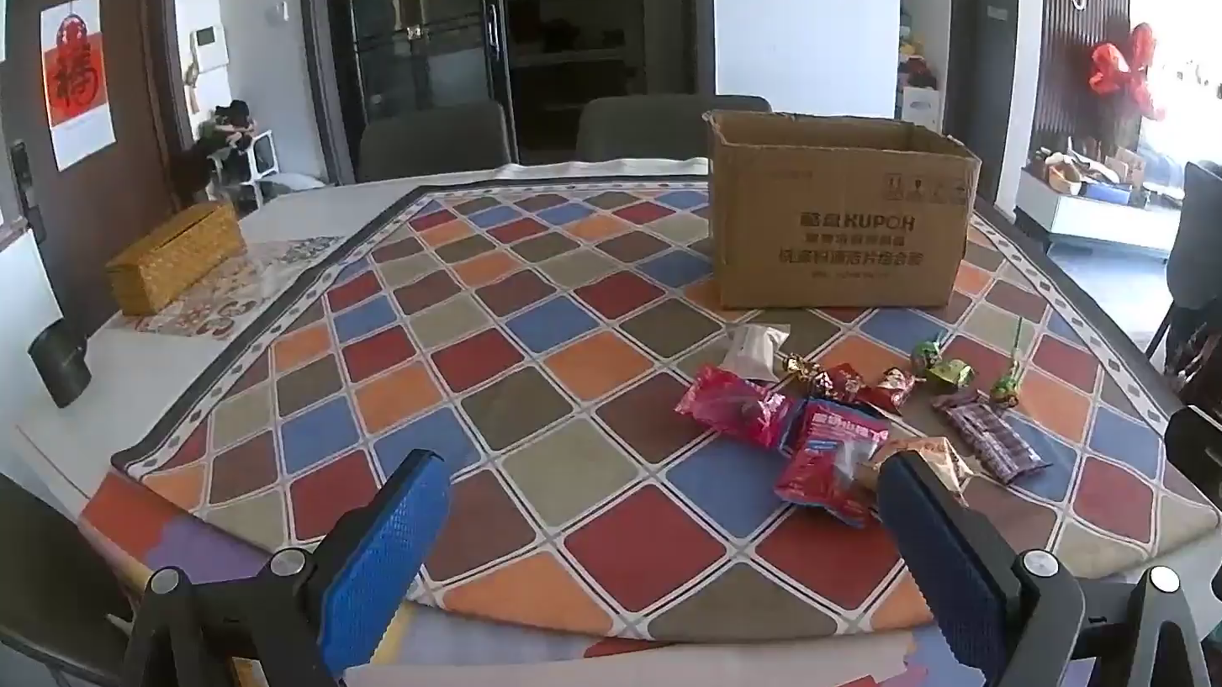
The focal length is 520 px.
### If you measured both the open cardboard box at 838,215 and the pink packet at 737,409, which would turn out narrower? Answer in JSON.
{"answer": "pink packet"}

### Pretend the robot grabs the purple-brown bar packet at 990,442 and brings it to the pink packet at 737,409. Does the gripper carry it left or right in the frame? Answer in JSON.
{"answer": "left"}

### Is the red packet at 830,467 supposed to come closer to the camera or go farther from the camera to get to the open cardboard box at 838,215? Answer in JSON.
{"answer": "farther"}

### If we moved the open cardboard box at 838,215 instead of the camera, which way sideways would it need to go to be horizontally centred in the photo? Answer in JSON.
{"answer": "left"}

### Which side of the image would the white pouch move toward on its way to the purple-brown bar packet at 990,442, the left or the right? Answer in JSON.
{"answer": "right"}

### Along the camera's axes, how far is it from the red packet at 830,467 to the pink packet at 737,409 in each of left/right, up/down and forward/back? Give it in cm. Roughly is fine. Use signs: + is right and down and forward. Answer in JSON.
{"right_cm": -5, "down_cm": -3, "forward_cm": 5}

